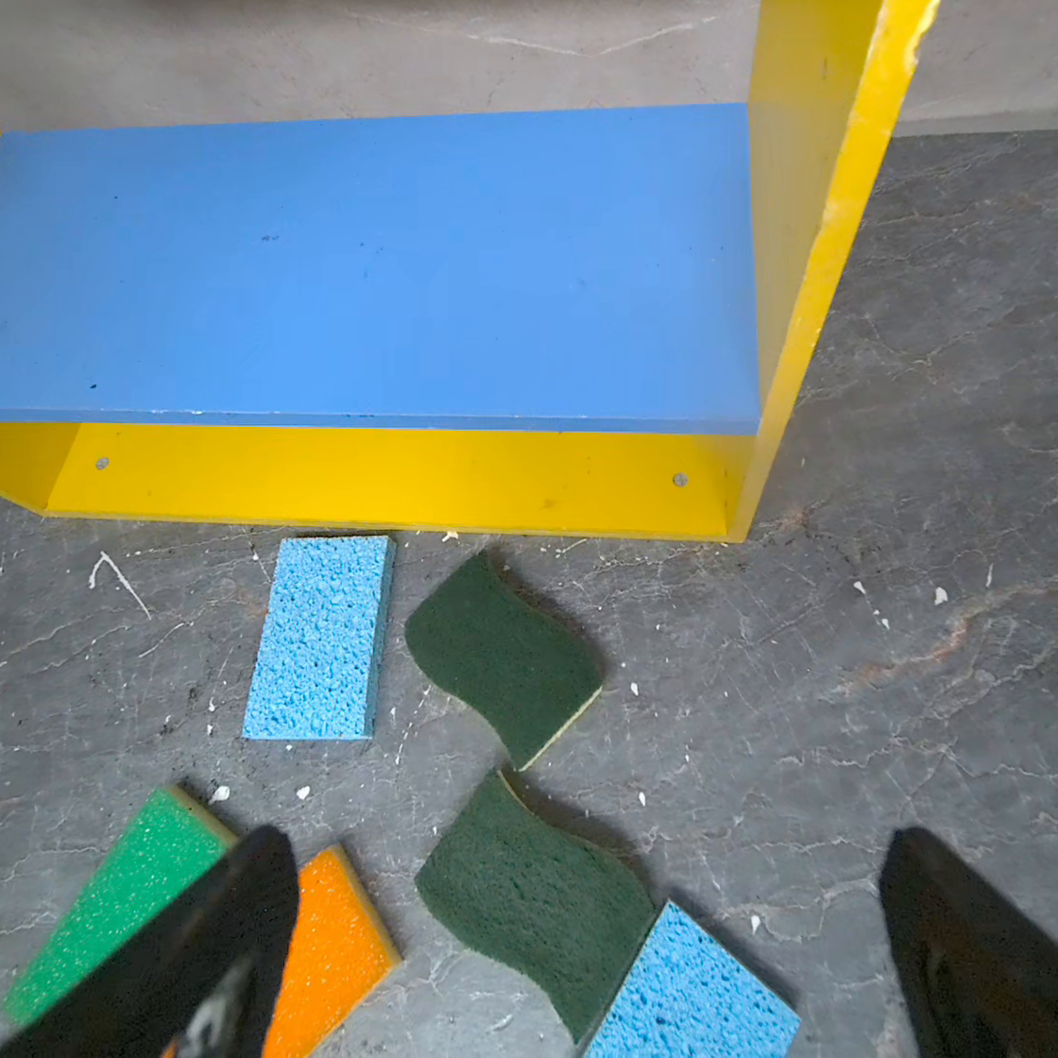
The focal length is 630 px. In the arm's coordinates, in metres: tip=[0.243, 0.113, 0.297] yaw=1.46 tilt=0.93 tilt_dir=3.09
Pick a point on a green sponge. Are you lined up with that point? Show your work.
Green sponge: at (526, 890)
Going straight down, the gripper lands at: (630, 833)
Gap right in the picture: about -0.054 m
Gap up in the picture: about -0.024 m
Picture right, in the arm's axes = (cos(yaw), sin(yaw)) = (cos(1.46), sin(1.46)) = (0.111, 0.994)
Picture up, in the arm's axes = (-sin(yaw), cos(yaw)) = (-0.994, 0.111)
Move = gap right * picture right + gap up * picture up = -0.054 * (0.111, 0.994) + (-0.024) * (-0.994, 0.111) = (0.018, -0.056) m
New position = tip + move = (0.243, 0.113) + (0.018, -0.056) = (0.261, 0.057) m
Distance to move = sqrt(0.018^2 + (-0.056)^2) = 0.059 m
Lined up (within 0.02 m)? 0.059 >= 0.02, so no
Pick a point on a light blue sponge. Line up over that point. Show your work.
Light blue sponge: at (331, 583)
Going straight down, the gripper lands at: (630, 833)
Gap right in the picture: about -0.190 m
Gap up in the picture: about 0.139 m
Picture right, in the arm's axes = (cos(yaw), sin(yaw)) = (cos(1.46), sin(1.46)) = (0.111, 0.994)
Picture up, in the arm's axes = (-sin(yaw), cos(yaw)) = (-0.994, 0.111)
Move = gap right * picture right + gap up * picture up = -0.190 * (0.111, 0.994) + 0.139 * (-0.994, 0.111) = (-0.159, -0.173) m
New position = tip + move = (0.243, 0.113) + (-0.159, -0.173) = (0.084, -0.060) m
Distance to move = sqrt((-0.159)^2 + (-0.173)^2) = 0.235 m
Already lined up (within 0.02 m)? 0.235 >= 0.02, so no
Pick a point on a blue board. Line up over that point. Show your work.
Blue board: at (475, 268)
Going straight down, the gripper lands at: (630, 833)
Gap right in the picture: about -0.068 m
Gap up in the picture: about 0.253 m
Picture right, in the arm's axes = (cos(yaw), sin(yaw)) = (cos(1.46), sin(1.46)) = (0.111, 0.994)
Picture up, in the arm's axes = (-sin(yaw), cos(yaw)) = (-0.994, 0.111)
Move = gap right * picture right + gap up * picture up = -0.068 * (0.111, 0.994) + 0.253 * (-0.994, 0.111) = (-0.259, -0.040) m
New position = tip + move = (0.243, 0.113) + (-0.259, -0.040) = (-0.016, 0.073) m
Distance to move = sqrt((-0.259)^2 + (-0.040)^2) = 0.262 m
Already lined up (within 0.02 m)? 0.262 >= 0.02, so no
